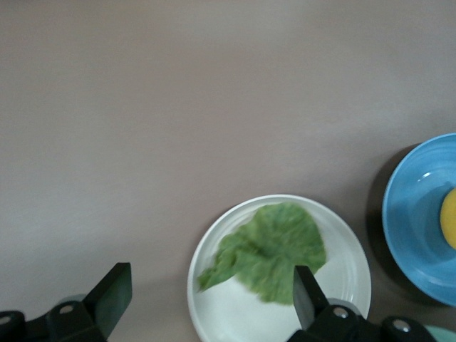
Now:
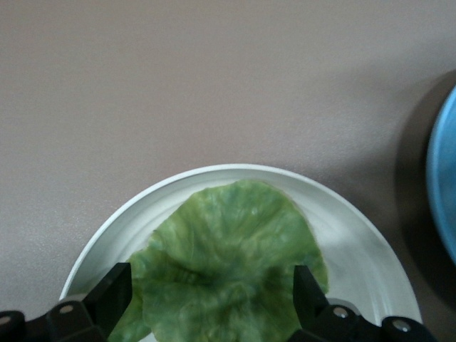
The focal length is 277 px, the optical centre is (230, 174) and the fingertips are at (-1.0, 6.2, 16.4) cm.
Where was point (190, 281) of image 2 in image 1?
[255, 252]
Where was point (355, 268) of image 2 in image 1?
[340, 252]
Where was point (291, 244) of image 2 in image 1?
[308, 237]
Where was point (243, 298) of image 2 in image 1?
[282, 263]
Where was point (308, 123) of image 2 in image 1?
[320, 171]
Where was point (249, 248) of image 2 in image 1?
[286, 237]
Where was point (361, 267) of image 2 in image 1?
[343, 252]
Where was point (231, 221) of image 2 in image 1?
[278, 223]
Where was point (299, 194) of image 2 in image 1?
[314, 212]
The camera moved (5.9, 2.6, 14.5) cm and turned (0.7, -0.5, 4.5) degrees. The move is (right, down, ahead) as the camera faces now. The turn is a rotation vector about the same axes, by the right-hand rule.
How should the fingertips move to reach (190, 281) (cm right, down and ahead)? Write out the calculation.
Same point in image 1: (255, 252)
Lens distortion: small
Corrected for the turn = (255, 252) rotated by (-0.7, 0.5, -4.5) degrees = (264, 253)
Disparity in x = 264 - 190 = 74 px
Pixels from centre = 264 - 230 = 34 px
Depth = (focal length × move right - pixels from centre × move ahead) / disparity = (277 × 5.9 - 34 × 14.5) / 74 = (1634.3 - 493) / 74 = 1141.3 / 74 = 15.4 cm
Right of the camera = (x - centre x) × depth / focal length = (190 - 230) × 15.4 / 277 = -2.2 cm
Down from the camera = (y - centre y) × depth / focal length = (281 - 174) × 15.4 / 277 = 5.9 cm
From the fingertips = (right, down, depth) - fingertips = (-2.2, 5.9, 15.4) - (-1.0, 6.2, 16.4) = (-1.2, -0.3, -1.0) cm
Between the fingers? yes
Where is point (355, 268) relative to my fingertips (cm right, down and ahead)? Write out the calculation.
Same point in image 1: (340, 252)
Lens distortion: small
Corrected for the turn = (340, 252) rotated by (-0.7, 0.5, -4.5) degrees = (349, 247)
Disparity in y = 247 - 268 = -21 px
Pixels from centre = 247 - 174 = 73 px
Depth = (focal length × move down - pixels from centre × move ahead) / disparity = (277 × 2.6 - 73 × 14.5) / (-21) = (720.2 - 1058.5) / (-21) = -338.3 / (-21) = 16.1 cm
Right of the camera = (x - centre x) × depth / focal length = (355 - 230) × 16.1 / 277 = 7.3 cm
Down from the camera = (y - centre y) × depth / focal length = (268 - 174) × 16.1 / 277 = 5.5 cm
From the fingertips = (right, down, depth) - fingertips = (7.3, 5.5, 16.1) - (-1.0, 6.2, 16.4) = (8.3, -0.7, -0.3) cm
Between the fingers? no
